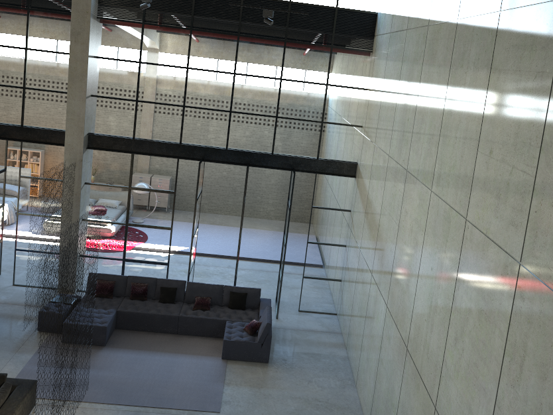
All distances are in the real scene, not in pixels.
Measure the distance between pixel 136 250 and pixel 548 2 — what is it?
37.3 feet

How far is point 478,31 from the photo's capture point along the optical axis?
648 cm

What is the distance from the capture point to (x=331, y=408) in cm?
1090

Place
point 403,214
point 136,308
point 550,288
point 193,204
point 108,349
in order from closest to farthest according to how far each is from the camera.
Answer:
point 550,288
point 403,214
point 108,349
point 136,308
point 193,204

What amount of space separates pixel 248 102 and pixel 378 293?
5522 millimetres

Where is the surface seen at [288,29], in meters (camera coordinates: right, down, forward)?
(0.26, -4.07, 12.97)

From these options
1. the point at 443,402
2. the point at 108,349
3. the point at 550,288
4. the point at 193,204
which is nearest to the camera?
the point at 550,288

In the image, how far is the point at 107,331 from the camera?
39.7 feet

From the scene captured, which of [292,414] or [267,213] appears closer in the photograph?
[292,414]

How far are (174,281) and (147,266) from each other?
47.5 inches

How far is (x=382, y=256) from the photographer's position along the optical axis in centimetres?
1038

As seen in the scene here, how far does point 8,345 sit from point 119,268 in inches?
124

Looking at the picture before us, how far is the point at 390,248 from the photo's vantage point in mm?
9799

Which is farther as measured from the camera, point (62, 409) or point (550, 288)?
point (62, 409)

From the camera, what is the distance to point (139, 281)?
13.4 metres

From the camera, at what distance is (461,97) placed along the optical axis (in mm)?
6907

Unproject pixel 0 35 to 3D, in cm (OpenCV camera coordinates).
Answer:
(-619, -385, 1293)

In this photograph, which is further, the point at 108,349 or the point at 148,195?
the point at 148,195

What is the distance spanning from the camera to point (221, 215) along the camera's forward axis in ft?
72.8

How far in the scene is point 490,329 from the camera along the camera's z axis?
564 centimetres

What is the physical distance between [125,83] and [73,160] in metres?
2.10

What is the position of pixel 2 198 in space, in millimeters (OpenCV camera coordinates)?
(-6566, -241, 14305)

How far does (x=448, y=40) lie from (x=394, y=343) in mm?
4588
